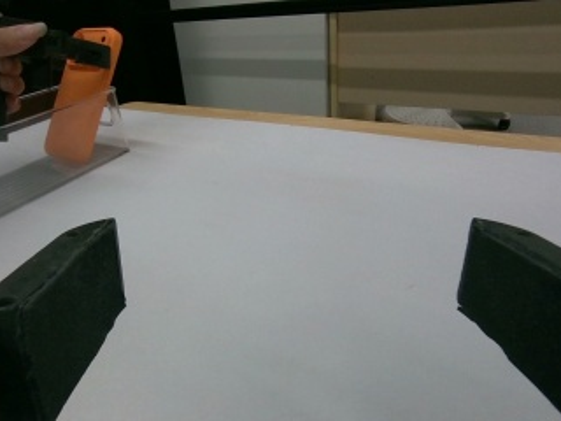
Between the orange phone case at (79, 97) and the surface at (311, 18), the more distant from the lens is the surface at (311, 18).
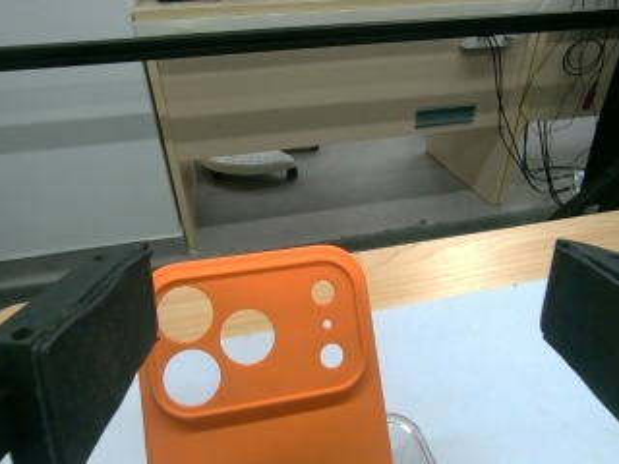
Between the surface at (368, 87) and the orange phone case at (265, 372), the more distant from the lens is the surface at (368, 87).
